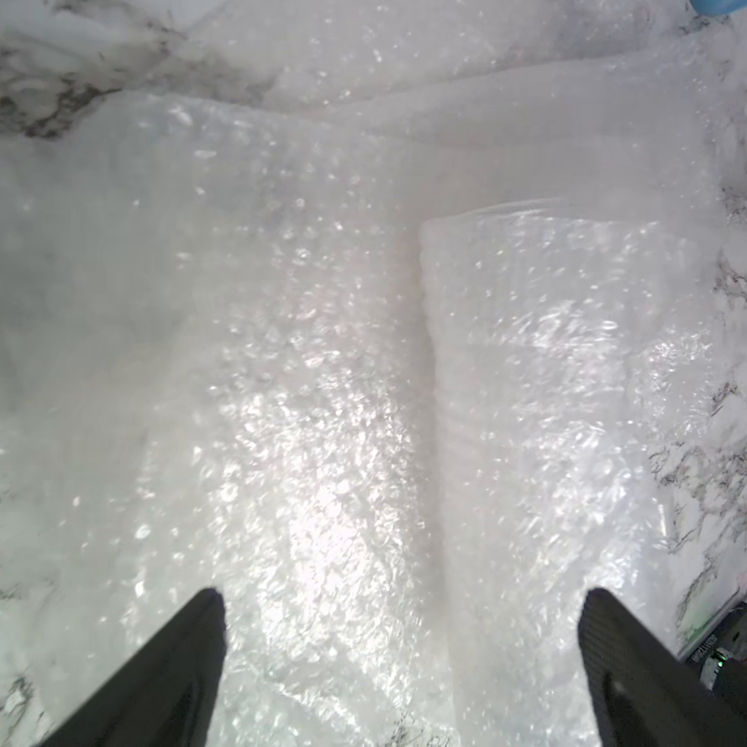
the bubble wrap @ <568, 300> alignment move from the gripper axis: 6 cm right; 3 cm up
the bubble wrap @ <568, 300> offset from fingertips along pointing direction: 10 cm
